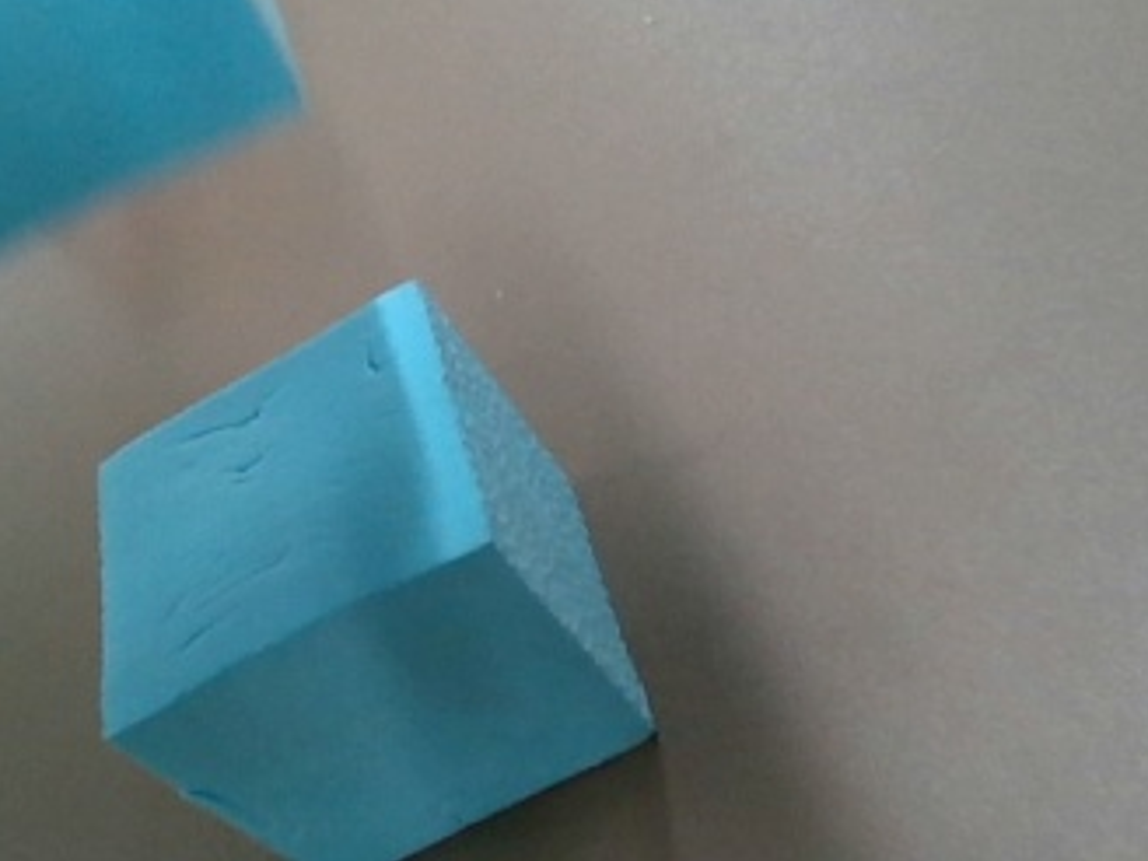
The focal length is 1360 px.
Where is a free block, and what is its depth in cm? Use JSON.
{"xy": [362, 638], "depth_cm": 18.7}
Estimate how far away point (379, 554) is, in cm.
18.6
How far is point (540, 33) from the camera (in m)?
0.358
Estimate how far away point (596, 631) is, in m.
0.214
